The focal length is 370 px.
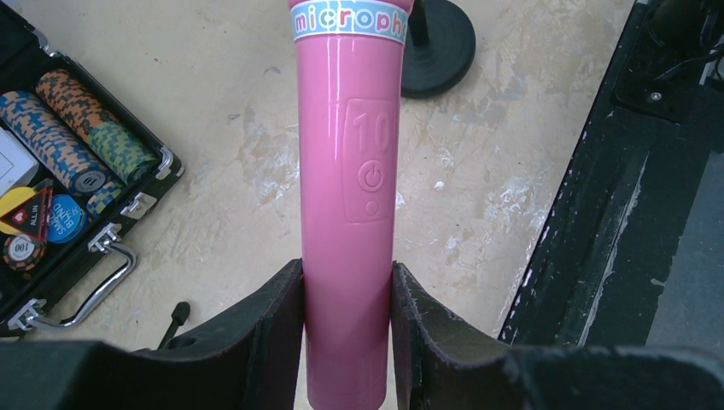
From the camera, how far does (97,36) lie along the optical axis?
1.474 feet

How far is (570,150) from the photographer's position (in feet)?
1.22

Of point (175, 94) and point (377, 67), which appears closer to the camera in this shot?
point (377, 67)

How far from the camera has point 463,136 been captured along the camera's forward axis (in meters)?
0.38

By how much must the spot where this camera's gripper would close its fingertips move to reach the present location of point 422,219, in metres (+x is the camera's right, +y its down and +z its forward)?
(0.062, -0.013, 0.217)

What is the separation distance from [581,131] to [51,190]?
55.2 centimetres

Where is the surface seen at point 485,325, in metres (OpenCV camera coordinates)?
(0.109, 0.108, 0.338)

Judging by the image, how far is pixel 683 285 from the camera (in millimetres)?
325

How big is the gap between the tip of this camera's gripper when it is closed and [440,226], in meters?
0.23

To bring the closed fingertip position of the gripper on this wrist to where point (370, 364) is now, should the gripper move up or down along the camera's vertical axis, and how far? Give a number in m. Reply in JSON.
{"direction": "down", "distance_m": 0.031}

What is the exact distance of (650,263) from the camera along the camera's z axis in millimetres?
332

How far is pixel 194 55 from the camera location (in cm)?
43.2

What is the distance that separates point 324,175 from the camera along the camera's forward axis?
113 millimetres

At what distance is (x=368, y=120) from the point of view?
10.9cm

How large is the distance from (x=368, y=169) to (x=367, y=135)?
0.034 feet

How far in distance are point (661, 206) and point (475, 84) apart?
21.5 centimetres

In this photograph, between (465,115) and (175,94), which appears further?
(175,94)

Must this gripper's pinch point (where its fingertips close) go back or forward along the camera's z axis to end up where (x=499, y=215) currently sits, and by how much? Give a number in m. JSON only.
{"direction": "forward", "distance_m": 0.212}

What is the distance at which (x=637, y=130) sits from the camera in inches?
14.35

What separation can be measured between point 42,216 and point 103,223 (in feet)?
0.25

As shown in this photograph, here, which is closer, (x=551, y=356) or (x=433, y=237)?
(x=551, y=356)

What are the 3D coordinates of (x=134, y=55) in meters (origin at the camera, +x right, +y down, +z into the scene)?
(-0.282, -0.185, 0.438)

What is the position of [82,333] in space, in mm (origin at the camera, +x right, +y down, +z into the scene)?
(-285, 125, 362)

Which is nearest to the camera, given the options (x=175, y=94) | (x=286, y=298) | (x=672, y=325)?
(x=286, y=298)

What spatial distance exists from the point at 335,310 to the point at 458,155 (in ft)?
0.95

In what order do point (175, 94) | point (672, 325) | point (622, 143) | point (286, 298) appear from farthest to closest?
point (175, 94) > point (622, 143) > point (672, 325) > point (286, 298)

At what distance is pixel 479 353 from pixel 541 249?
32.0 cm
